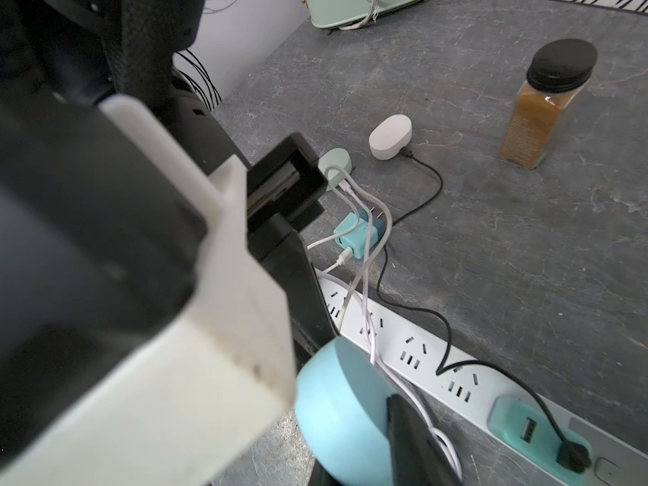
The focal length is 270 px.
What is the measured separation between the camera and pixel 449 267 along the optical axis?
31.8cm

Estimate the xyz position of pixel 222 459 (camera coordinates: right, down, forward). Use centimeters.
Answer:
(-1.6, 3.2, 4.4)

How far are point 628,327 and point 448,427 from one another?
0.213m

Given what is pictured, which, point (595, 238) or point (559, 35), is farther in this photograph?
point (559, 35)

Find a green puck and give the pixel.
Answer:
(335,168)

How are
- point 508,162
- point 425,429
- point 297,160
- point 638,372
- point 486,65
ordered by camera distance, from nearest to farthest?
point 425,429
point 297,160
point 638,372
point 508,162
point 486,65

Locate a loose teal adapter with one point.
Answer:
[358,236]

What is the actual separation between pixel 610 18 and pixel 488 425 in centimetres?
57.2

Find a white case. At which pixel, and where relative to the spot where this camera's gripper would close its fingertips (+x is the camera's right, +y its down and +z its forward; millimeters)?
(389, 136), offset (92, -192, 292)

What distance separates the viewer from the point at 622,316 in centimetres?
27.9

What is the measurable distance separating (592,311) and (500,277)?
92mm

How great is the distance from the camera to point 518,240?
333 millimetres

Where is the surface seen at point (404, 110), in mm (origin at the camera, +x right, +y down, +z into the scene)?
(127, -194, 425)

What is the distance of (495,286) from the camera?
0.313m

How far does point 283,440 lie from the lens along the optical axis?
0.808 ft

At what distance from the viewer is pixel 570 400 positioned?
264 mm

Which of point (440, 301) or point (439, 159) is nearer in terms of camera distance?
point (440, 301)

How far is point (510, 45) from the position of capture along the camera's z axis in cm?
45.0

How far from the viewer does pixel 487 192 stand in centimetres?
35.7

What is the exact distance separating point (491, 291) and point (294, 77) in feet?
1.675
